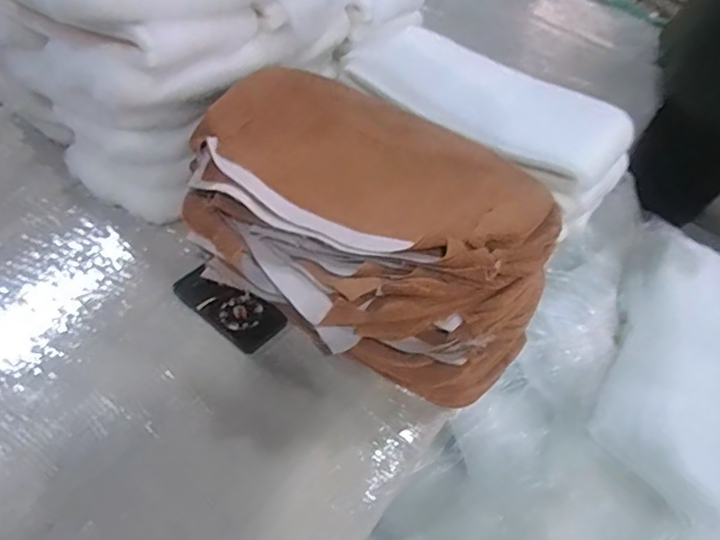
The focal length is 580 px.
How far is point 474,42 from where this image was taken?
1.378 metres

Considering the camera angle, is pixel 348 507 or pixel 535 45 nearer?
pixel 348 507

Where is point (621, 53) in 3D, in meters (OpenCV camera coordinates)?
(0.625, -0.517, 1.382)

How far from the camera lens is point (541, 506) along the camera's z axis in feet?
3.045

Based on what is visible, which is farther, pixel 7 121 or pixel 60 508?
pixel 7 121

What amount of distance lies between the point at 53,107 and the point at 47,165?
0.403 ft

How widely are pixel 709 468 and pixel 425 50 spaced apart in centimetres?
87.2

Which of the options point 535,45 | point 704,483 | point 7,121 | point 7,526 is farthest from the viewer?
point 535,45

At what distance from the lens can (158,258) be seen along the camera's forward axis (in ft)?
2.834

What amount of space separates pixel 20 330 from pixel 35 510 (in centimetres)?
26.5

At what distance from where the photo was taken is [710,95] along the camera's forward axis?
1.273 meters

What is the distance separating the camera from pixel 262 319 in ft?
2.648

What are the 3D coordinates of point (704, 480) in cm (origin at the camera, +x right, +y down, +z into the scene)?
(58.6, 35.9, 98.3)

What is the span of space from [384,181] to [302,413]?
31.6 centimetres

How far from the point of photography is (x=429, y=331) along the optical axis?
0.648 m

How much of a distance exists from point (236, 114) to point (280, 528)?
0.503 m

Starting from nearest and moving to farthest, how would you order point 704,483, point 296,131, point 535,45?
point 296,131
point 704,483
point 535,45

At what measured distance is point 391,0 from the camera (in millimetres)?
1053

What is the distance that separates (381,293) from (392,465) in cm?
22.6

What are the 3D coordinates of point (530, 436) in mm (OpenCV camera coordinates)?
(282, 276, 955)

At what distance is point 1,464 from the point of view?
2.177 feet

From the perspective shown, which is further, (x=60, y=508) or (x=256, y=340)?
(x=256, y=340)

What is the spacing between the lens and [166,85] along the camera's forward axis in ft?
2.515
